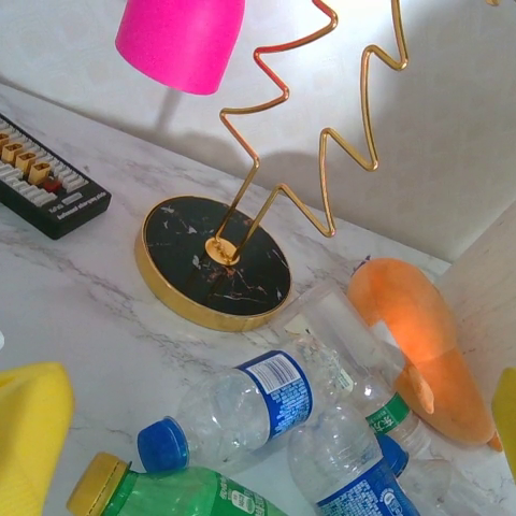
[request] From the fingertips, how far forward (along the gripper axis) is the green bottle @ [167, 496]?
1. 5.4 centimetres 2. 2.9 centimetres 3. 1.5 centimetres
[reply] 1
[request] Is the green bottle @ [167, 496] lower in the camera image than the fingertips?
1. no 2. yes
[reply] 2
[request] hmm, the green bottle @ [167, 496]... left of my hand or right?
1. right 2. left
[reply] 2
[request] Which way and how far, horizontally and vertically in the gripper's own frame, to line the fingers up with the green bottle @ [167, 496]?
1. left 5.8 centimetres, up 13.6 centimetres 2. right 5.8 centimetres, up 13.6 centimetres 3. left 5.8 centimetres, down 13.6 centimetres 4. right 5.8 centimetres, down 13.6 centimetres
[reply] 3
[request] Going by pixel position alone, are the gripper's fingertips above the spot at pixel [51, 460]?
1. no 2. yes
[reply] 2
